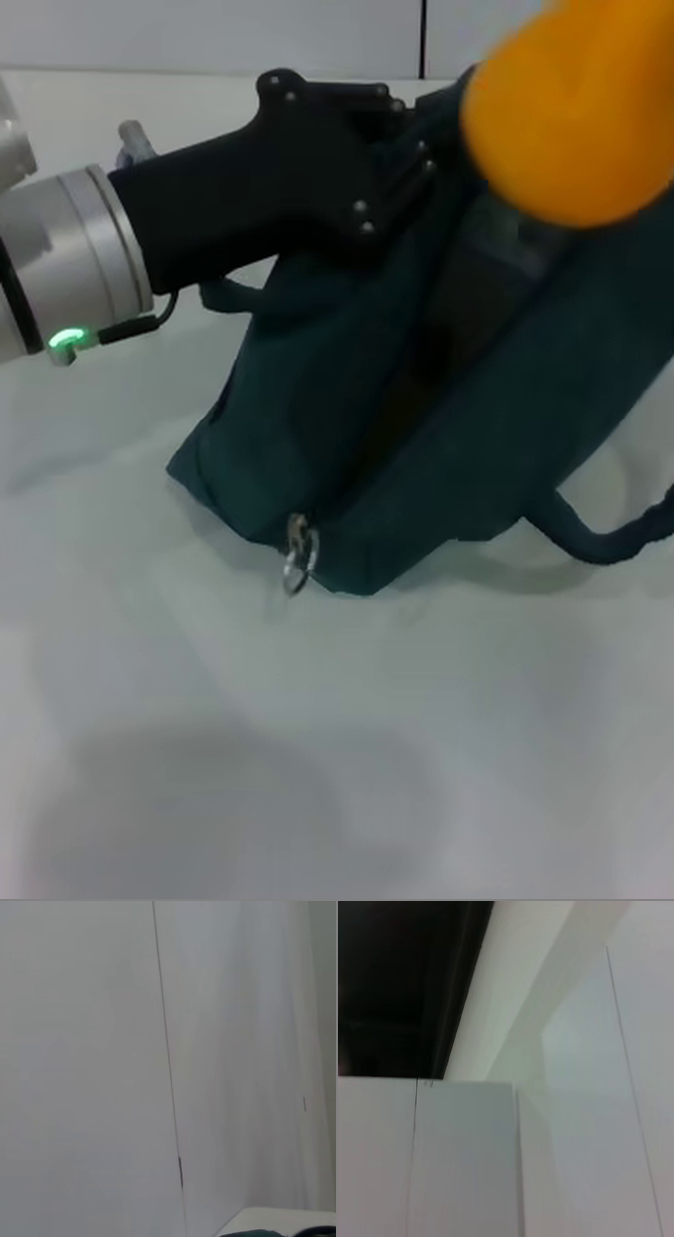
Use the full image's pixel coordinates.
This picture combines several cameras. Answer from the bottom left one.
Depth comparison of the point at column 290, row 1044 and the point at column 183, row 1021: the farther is the point at column 290, row 1044.
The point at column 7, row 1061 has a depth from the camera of 0.360 m.
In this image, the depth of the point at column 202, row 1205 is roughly 0.647 m.
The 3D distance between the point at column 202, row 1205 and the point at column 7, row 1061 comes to 0.403 m.
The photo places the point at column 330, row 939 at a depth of 1.537 m.
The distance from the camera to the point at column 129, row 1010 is 0.517 m.
